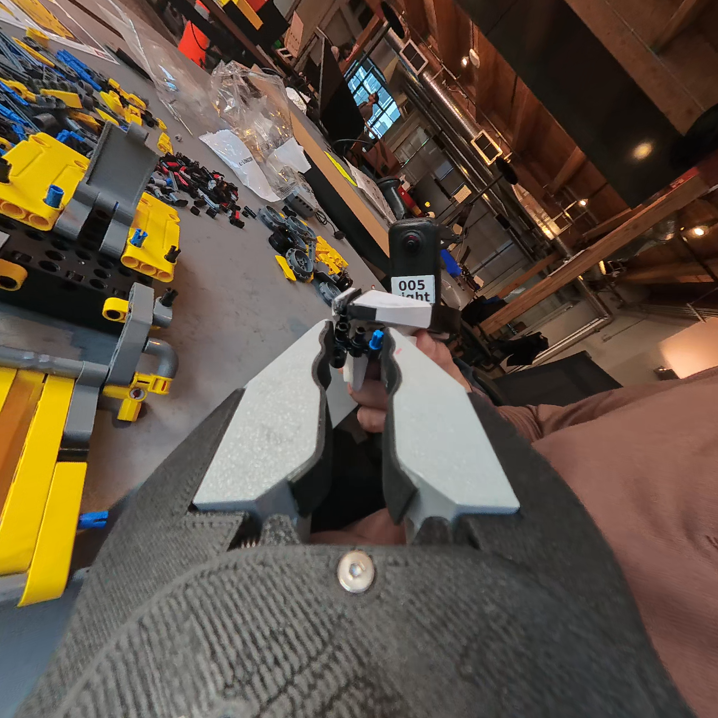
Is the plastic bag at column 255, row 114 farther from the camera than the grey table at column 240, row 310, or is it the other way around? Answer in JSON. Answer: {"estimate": "plastic bag"}
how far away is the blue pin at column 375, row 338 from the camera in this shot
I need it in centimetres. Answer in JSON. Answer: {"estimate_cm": 13.6}
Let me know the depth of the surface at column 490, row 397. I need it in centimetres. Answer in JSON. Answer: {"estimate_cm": 88.6}
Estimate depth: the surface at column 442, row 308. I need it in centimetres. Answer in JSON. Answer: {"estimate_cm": 19.1}
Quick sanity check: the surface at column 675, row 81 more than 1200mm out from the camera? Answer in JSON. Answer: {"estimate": true}
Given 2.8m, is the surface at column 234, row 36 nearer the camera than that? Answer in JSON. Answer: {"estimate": true}
